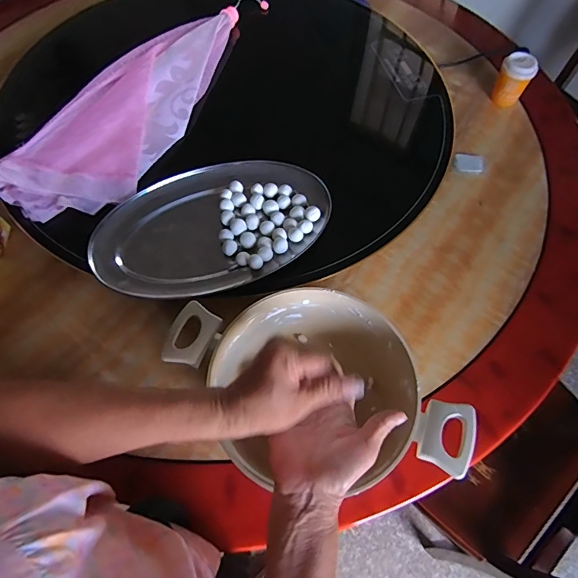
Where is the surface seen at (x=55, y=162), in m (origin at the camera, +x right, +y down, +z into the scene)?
(-0.331, -0.179, 0.594)

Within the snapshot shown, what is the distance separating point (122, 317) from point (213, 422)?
0.30 meters

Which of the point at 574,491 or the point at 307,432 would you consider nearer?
the point at 307,432

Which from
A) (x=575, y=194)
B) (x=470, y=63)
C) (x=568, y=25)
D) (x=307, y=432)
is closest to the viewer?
(x=307, y=432)

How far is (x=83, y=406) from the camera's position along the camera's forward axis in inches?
12.59

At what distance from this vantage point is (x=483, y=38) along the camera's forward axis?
1.45m

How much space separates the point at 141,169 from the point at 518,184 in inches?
23.84

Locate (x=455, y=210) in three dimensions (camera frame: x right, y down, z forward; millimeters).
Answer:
(266, -125, 668)

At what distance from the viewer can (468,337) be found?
0.57 m

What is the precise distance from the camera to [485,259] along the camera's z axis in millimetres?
632

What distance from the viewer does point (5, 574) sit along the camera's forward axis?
0.21 m

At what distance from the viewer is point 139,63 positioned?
684 millimetres

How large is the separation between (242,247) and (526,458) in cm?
72.1

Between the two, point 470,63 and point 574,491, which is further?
point 470,63

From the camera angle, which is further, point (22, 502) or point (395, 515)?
point (395, 515)

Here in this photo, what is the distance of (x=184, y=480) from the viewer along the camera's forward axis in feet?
1.59

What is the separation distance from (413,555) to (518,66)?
3.764 ft

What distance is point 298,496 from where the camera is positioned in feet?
1.08

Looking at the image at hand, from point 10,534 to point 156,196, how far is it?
18.25 inches

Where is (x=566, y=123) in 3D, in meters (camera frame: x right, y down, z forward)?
(0.516, -0.308, 0.776)

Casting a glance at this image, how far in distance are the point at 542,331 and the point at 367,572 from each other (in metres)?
0.85

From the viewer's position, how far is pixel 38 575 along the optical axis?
0.22 metres

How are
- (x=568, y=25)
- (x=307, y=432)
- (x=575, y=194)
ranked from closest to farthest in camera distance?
(x=307, y=432), (x=575, y=194), (x=568, y=25)
